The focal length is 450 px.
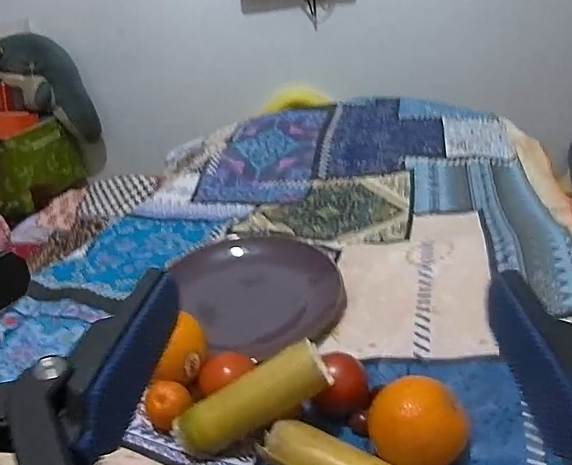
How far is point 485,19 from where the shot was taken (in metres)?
1.337

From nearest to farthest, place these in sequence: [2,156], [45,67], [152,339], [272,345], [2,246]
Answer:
[152,339] → [272,345] → [2,246] → [2,156] → [45,67]

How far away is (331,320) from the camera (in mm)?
393

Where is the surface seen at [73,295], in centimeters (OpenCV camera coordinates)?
(-24.9, 8.0, 48.5)

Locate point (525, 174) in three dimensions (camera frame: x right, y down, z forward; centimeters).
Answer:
(36.4, -8.0, 61.5)

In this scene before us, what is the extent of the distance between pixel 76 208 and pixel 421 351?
42.45 inches

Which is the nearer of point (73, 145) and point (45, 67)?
point (45, 67)

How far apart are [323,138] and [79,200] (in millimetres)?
772

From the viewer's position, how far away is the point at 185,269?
490 mm

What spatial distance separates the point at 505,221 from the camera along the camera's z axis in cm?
49.7

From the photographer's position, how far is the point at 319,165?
2.431 ft

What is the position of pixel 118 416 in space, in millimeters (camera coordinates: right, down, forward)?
(-36, 40, 87)

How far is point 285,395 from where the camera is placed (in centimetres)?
27.7

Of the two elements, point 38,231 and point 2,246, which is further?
point 38,231

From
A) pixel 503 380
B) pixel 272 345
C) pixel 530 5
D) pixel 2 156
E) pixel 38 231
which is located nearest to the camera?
pixel 503 380

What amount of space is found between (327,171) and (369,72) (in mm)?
942

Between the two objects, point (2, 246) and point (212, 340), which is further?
point (2, 246)

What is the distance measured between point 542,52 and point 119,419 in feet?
5.662

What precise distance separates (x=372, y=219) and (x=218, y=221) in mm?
235

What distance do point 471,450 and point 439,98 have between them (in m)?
1.466

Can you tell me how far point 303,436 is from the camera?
26.4 centimetres

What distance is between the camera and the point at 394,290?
1.383ft

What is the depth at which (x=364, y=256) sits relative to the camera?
49.3 centimetres
